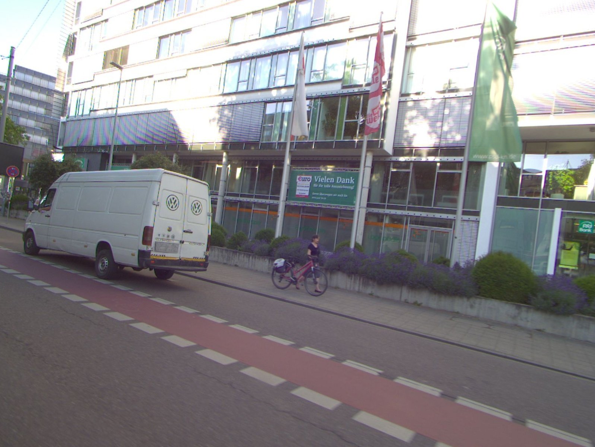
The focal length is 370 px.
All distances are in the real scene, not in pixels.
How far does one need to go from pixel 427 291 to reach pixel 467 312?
113 centimetres

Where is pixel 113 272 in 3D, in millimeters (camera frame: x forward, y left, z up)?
(8307, 4205, -1087)

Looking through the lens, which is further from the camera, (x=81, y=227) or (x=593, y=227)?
(x=593, y=227)

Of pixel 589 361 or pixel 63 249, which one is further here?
pixel 63 249

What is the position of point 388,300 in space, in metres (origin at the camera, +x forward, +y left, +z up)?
(10.73, -2.65, -2.18)

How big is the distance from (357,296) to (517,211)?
38.5 feet

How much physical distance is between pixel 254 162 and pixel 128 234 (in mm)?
20685

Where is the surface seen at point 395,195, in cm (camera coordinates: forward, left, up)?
(2137, -565, 154)

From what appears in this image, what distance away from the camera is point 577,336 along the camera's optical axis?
27.7 ft

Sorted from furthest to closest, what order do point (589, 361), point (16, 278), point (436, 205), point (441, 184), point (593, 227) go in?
point (441, 184) > point (436, 205) > point (593, 227) > point (16, 278) > point (589, 361)

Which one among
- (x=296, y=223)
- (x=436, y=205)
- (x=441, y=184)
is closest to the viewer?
(x=436, y=205)

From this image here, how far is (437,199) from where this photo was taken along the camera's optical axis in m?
20.0

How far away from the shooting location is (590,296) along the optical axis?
9.08 m

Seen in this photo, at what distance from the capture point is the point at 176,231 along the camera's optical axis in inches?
310

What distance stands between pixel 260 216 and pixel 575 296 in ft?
65.3

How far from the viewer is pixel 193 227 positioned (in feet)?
27.3

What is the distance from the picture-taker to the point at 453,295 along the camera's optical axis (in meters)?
9.81

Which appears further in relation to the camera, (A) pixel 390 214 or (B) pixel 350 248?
(A) pixel 390 214

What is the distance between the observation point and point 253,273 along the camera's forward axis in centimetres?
1310

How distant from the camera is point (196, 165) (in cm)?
3000

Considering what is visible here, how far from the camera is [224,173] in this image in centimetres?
2646

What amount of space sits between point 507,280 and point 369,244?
1251cm

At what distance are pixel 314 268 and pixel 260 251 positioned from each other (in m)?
3.36
